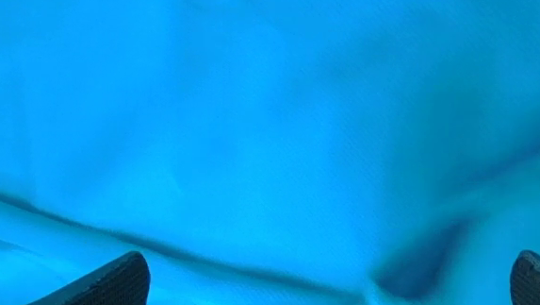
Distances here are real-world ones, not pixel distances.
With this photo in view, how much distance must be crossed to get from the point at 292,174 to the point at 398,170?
1.52 inches

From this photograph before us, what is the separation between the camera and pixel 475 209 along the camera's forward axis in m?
0.195

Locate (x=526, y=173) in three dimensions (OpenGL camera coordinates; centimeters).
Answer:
(8.2, -0.6, -18.6)

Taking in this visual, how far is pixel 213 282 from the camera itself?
0.243 meters

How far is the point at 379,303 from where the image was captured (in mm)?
218

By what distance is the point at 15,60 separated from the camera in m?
0.255

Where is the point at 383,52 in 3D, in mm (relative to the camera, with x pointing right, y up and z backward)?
(37, 32, -195)

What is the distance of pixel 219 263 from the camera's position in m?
0.241

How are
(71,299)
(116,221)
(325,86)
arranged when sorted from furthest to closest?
1. (116,221)
2. (325,86)
3. (71,299)

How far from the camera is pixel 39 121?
0.258 metres

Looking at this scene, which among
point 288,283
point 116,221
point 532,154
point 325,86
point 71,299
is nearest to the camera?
point 71,299

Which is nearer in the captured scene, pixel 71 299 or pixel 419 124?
pixel 71 299

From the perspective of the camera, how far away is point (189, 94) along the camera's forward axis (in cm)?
22.7

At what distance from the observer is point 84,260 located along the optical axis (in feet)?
0.864

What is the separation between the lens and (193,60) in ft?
0.730

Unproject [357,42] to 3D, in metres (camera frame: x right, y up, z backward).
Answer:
(0.029, 0.035, -0.197)

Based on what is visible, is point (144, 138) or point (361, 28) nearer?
point (361, 28)

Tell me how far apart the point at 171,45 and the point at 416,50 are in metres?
0.088

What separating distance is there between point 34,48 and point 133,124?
0.164 feet

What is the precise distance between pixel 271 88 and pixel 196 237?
0.227 feet

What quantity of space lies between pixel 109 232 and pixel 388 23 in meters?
0.144

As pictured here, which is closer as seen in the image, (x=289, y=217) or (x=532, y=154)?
(x=532, y=154)

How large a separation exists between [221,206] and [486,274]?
0.100 m
